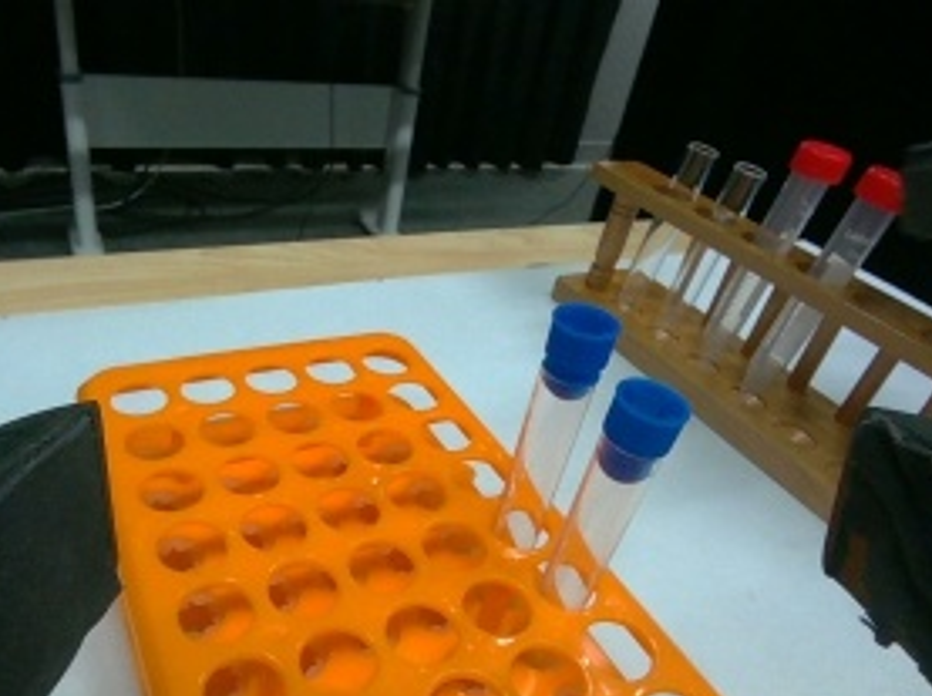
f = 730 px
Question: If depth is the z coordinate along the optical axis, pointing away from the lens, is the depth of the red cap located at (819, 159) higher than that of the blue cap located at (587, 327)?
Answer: yes

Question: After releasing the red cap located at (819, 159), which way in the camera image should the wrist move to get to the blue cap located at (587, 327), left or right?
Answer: left

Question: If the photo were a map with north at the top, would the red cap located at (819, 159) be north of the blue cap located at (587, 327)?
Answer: yes

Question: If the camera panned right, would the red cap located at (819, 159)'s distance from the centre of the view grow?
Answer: no

